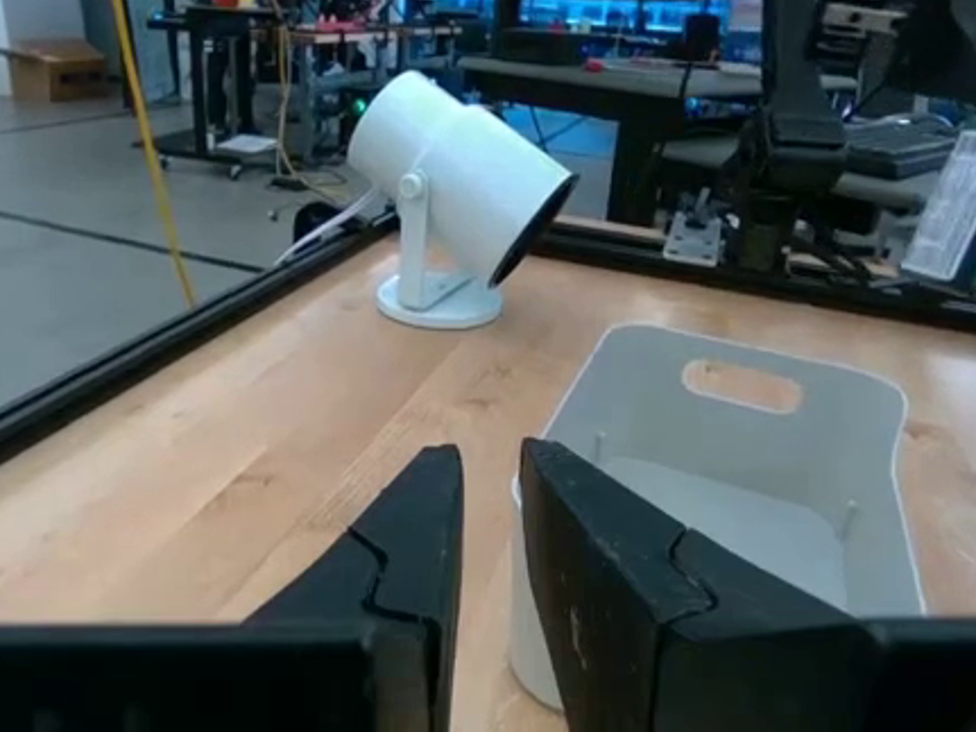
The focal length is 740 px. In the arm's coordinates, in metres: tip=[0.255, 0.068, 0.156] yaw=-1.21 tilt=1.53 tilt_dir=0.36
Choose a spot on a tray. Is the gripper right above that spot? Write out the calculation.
Tray: pixel (752, 461)
Going straight down, the gripper lands: below the image
Offset right in the image ≈ 0.177 m
Offset up in the image ≈ 0.240 m
Image right, in the arm's axes = (cos(yaw), sin(yaw)) = (cos(-1.21), sin(-1.21)) = (0.353, -0.936)
Image up, in the arm's axes = (-sin(yaw), cos(yaw)) = (0.936, 0.353)
Move = offset right × image right + offset up × image up = 0.177 × (0.353, -0.936) + 0.240 × (0.936, 0.353) = (0.287, -0.081) m
Target = tip + move = (0.255, 0.068) + (0.287, -0.081) = (0.542, -0.013) m
Length of the move = √(0.287² + (-0.081)²) = 0.298 m
Lined up (within 0.02 m)? 0.298 ≥ 0.02, so no
